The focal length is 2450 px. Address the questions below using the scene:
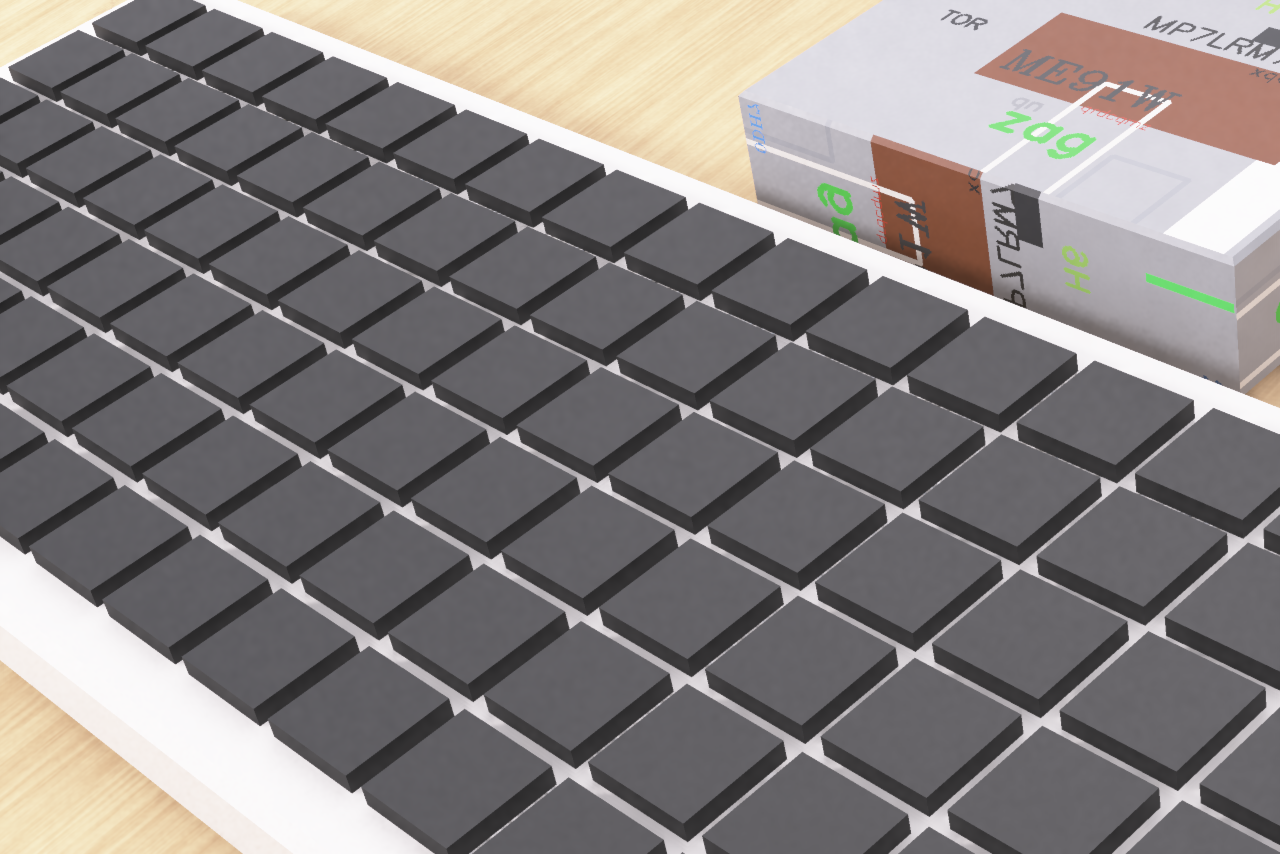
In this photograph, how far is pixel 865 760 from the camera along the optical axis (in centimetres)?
27.3

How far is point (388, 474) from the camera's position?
333 mm

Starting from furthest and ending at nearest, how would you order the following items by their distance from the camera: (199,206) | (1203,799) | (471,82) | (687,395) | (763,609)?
(471,82) → (199,206) → (687,395) → (763,609) → (1203,799)

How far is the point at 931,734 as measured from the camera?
275 mm

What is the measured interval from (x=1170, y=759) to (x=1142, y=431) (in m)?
0.06

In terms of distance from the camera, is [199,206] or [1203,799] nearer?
[1203,799]

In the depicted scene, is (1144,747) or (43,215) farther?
(43,215)

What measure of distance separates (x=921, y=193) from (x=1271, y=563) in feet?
0.33

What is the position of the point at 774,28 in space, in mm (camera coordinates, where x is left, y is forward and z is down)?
(-25, 452, -73)

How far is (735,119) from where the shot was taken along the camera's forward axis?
427mm

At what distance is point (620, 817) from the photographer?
27.3cm

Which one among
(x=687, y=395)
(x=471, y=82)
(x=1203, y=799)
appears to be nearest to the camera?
(x=1203, y=799)

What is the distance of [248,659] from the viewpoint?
307mm

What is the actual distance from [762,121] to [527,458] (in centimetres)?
8.4

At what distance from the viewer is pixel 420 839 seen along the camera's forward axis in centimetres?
27.9

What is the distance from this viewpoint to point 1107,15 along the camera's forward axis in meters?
0.38

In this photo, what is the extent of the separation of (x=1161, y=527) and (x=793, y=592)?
0.04m

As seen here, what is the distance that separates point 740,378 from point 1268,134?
0.08 meters

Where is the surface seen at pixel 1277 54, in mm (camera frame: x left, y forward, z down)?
(-95, 365, -55)

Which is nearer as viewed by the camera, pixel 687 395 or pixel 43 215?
pixel 687 395

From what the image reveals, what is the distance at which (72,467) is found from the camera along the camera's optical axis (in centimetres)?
34.8

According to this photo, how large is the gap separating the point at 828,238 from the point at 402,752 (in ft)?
0.38

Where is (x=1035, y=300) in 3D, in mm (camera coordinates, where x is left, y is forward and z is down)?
(-58, 360, -19)
